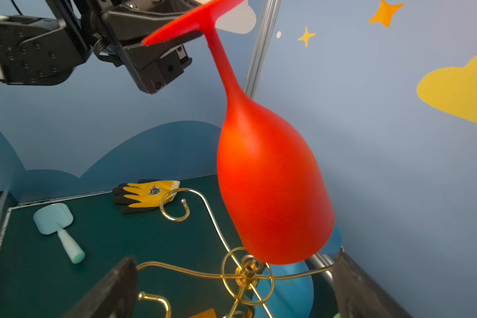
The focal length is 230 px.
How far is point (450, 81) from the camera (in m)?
0.406
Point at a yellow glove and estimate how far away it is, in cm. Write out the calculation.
Location: (142, 195)
Edges: (145, 179), (148, 210)
Span in pixels = √((148 - 145)² + (210 - 179)²) = 31 px
Physical span ≈ 10.2 cm
Distance from the camera = focal length · physical span / span in pixels = 230 · 10.2 / 31 = 75.7 cm
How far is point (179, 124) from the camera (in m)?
0.808
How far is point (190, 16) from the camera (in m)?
0.117
